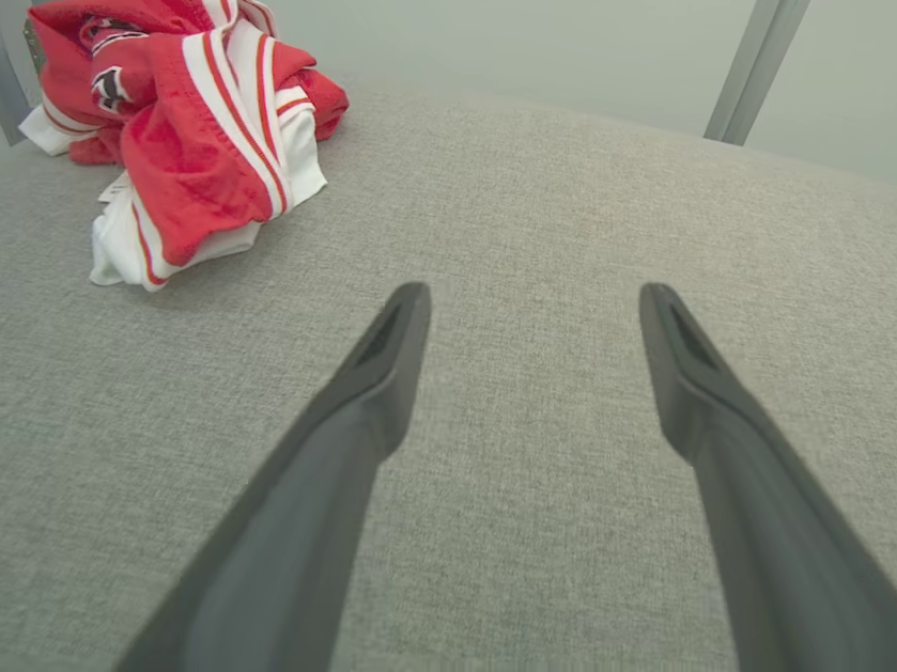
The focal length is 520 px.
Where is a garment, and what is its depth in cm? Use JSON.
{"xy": [186, 98], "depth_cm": 21.1}
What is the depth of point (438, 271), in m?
0.244
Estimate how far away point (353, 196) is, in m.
0.278
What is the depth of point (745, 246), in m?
0.303
